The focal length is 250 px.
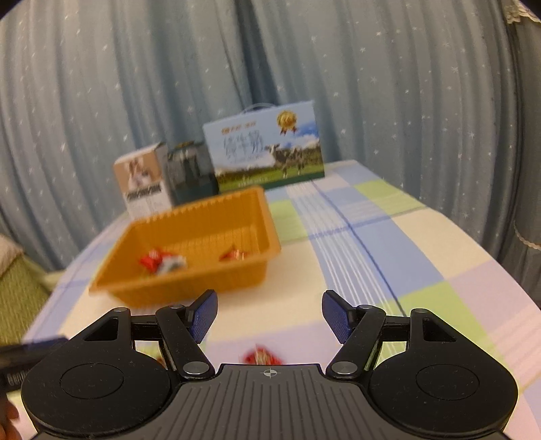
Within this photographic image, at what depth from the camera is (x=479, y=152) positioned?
758 mm

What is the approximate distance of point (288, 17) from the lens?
591 mm

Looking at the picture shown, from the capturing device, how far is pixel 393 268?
303 mm

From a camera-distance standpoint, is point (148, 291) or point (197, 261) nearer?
point (148, 291)

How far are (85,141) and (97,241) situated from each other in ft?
1.478

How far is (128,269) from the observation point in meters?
0.383

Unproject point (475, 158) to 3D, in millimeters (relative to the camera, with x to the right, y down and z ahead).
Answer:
(879, -322, 782)

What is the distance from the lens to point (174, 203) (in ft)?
2.191

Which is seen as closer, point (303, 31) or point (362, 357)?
point (362, 357)

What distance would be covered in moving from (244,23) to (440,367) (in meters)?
0.882

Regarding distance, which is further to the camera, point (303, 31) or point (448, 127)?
point (448, 127)

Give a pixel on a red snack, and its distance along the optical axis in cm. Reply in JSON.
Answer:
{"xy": [262, 357], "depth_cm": 21.8}

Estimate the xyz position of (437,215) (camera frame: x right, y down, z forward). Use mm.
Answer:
(299, -33, 381)

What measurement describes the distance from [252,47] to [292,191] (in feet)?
1.584

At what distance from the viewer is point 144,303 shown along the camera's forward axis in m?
0.325

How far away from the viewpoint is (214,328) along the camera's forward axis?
28.4cm

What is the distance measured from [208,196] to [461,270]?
0.582 meters

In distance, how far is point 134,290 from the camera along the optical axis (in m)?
0.299
